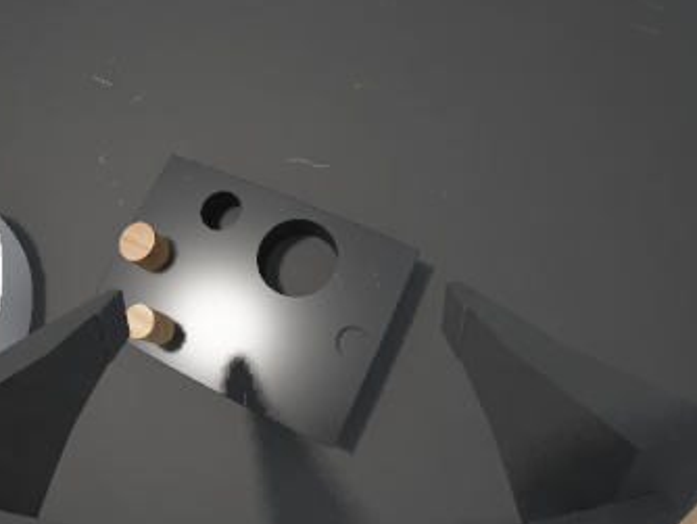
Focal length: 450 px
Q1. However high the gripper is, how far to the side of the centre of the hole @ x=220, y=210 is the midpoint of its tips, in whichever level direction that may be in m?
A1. 0.080

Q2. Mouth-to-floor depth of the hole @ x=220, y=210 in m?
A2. 0.020

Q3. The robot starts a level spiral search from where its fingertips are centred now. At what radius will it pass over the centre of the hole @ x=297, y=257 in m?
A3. 0.040

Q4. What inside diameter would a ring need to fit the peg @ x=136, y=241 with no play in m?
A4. 0.020

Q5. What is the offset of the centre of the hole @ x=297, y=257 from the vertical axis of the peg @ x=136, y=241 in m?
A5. 0.078

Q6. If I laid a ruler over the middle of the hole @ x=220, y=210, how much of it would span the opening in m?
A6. 0.023

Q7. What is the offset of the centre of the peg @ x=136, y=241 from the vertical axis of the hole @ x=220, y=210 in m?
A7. 0.043

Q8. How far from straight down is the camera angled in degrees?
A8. 17

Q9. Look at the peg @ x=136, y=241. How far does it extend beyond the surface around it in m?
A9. 0.019

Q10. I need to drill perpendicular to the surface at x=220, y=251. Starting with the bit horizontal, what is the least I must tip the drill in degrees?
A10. 90

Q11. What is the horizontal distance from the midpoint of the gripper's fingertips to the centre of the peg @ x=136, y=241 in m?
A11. 0.093

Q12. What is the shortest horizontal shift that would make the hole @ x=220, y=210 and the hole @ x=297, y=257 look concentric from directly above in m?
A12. 0.049

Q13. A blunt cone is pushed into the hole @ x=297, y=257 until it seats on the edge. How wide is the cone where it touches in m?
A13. 0.041

